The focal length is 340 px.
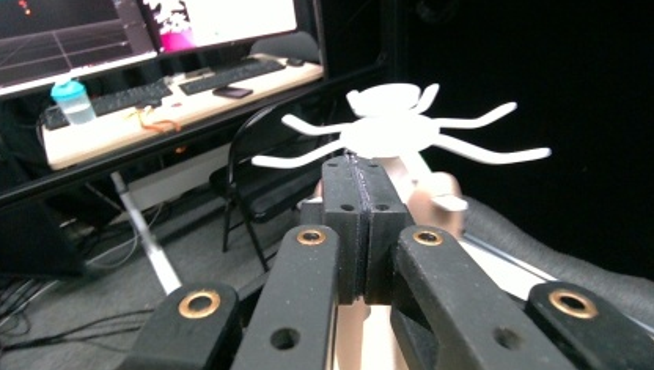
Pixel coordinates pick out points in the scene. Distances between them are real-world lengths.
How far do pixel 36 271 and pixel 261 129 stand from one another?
1237 mm

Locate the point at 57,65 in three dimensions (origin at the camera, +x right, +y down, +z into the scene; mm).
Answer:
(-988, -438, 1242)

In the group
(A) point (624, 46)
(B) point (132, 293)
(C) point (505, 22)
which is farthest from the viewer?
(B) point (132, 293)

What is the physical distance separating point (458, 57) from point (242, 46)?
1.03 metres

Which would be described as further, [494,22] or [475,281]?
[494,22]

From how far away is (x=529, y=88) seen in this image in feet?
3.73

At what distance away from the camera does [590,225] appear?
46.59 inches

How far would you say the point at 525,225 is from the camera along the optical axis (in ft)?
4.58

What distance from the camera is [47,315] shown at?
1.42 metres

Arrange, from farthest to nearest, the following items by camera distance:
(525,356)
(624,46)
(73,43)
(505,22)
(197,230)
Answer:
1. (197,230)
2. (73,43)
3. (505,22)
4. (624,46)
5. (525,356)

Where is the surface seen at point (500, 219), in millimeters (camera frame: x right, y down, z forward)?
(761, 152, 1489)

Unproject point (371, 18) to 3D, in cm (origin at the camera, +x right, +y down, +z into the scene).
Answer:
(17.7, -65.6, 134.0)

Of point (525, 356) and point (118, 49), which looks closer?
point (525, 356)

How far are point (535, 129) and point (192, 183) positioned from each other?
1479 mm

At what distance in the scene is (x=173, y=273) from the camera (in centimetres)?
153.1

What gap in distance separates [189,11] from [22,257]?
4.013 feet

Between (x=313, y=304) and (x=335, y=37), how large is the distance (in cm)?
135.1

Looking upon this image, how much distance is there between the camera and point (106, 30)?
1.29 metres

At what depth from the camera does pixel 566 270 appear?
1.28 metres

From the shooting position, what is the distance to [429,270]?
0.07 metres

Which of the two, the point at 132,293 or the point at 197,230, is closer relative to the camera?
the point at 132,293

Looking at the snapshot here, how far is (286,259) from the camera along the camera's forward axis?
69 millimetres

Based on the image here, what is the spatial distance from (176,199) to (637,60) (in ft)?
7.03
